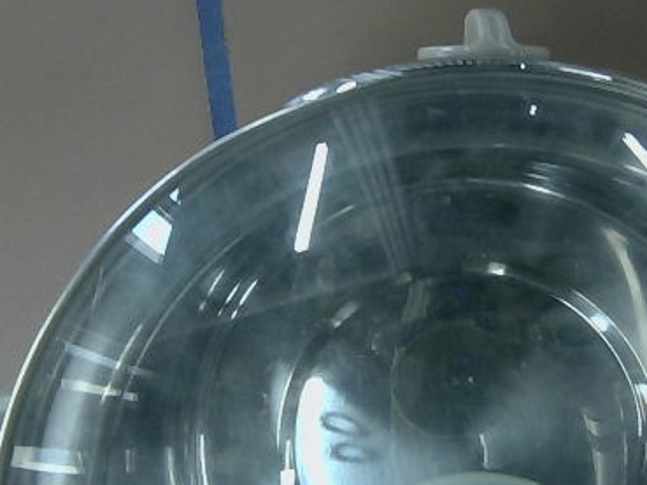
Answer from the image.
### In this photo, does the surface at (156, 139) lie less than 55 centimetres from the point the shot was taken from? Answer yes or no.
Yes

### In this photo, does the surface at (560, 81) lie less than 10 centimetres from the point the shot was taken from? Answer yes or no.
No

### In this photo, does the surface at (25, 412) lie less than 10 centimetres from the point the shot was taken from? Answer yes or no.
No

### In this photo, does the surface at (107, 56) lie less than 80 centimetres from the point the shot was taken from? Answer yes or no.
Yes

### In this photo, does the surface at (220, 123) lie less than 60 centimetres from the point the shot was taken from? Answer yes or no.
Yes

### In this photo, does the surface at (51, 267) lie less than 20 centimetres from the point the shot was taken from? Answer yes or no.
No

